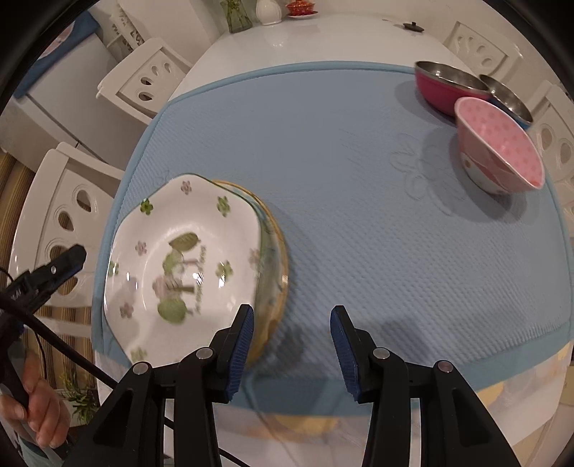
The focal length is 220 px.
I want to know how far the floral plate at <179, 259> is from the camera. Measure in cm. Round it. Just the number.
19

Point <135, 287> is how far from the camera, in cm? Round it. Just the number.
19

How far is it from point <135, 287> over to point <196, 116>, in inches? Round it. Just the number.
11

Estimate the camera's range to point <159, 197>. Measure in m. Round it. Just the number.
0.18

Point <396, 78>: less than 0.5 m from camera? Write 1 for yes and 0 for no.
1

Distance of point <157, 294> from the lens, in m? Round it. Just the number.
0.19

